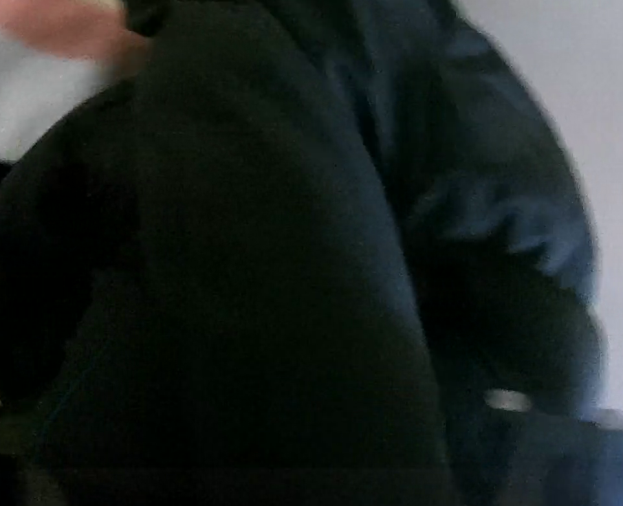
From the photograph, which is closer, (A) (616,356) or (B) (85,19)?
(B) (85,19)

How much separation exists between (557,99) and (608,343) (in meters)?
0.748

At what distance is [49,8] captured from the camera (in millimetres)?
114

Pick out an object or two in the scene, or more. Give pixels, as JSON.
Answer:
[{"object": "large dark navy garment", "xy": [257, 169]}]

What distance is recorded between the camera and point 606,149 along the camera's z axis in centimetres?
89.9

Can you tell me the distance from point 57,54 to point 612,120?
1.303 meters

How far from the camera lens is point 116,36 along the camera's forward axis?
0.451 ft

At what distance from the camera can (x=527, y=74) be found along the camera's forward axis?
1.099 metres

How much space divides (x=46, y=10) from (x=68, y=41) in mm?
20

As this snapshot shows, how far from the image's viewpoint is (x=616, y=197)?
0.866 metres

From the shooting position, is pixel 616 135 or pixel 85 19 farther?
pixel 616 135

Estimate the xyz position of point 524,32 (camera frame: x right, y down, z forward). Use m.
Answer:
(0.782, -0.766, 1.115)

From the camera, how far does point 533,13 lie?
1093 millimetres

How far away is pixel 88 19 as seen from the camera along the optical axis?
0.129m

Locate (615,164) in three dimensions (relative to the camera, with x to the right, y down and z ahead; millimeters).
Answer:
(880, -226, 876)

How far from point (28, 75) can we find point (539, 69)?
1411 mm

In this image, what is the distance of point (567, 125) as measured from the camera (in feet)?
3.262
